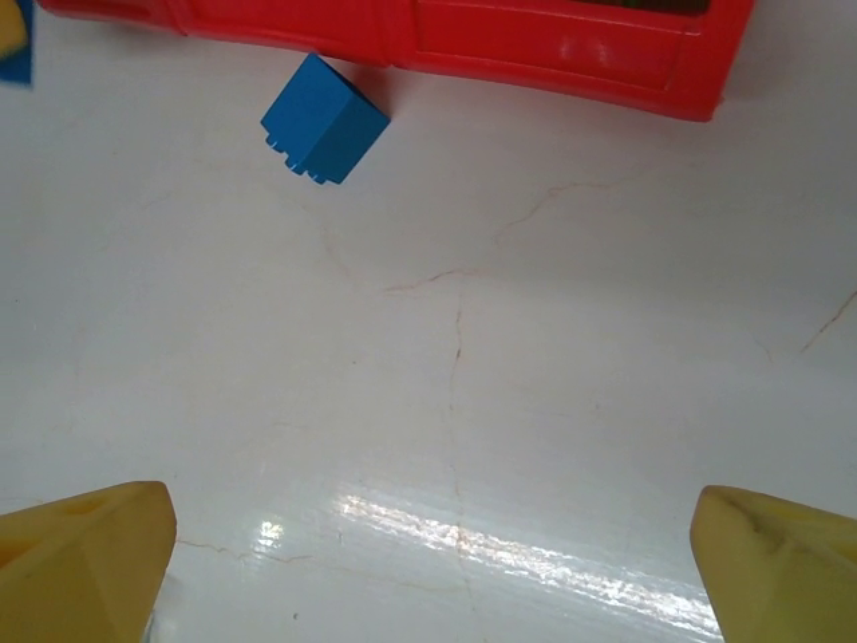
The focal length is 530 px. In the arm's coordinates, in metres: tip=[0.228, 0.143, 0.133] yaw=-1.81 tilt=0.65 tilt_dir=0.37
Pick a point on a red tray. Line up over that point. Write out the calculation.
Red tray: at (656, 60)
Where the gripper would land: (556, 422)
Gap right in the image ≈ 0.039 m
Gap up in the image ≈ 0.118 m
Image right, in the arm's axes = (cos(yaw), sin(yaw)) = (cos(-1.81), sin(-1.81)) = (-0.237, -0.972)
Image up, in the arm's axes = (-sin(yaw), cos(yaw)) = (0.972, -0.237)
Move = gap right · image right + gap up · image up = 0.039 · (-0.237, -0.972) + 0.118 · (0.972, -0.237) = (0.105, -0.066) m
Goal = tip + move = (0.228, 0.143) + (0.105, -0.066) = (0.333, 0.077) m
Length of the move = √(0.105² + (-0.066)²) = 0.124 m
Lined up already (within 0.02 m)? 0.124 ≥ 0.02, so no
